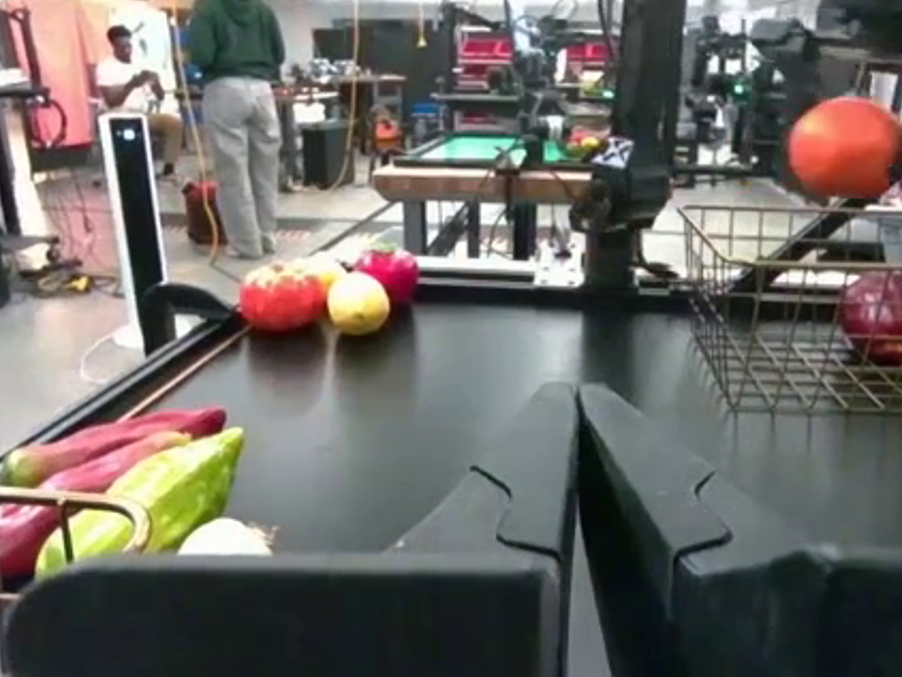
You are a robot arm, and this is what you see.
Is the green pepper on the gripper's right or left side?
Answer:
Left
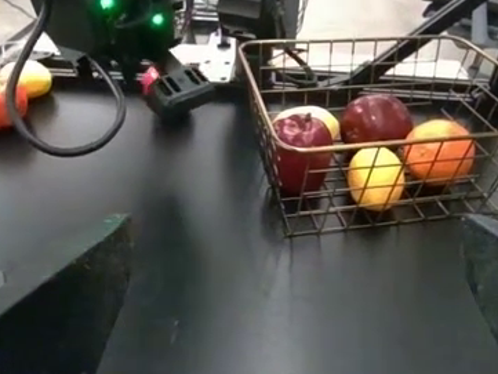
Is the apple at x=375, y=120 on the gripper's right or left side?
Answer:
Right
